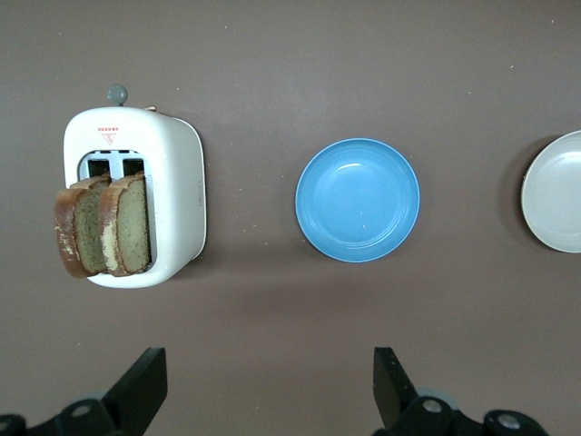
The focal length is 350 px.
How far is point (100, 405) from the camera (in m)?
0.11
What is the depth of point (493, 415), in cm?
9.9
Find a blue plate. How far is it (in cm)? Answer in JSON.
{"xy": [358, 190], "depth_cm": 57.4}
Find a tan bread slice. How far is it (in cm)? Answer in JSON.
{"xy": [77, 202], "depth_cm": 35.9}
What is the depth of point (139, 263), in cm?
41.3
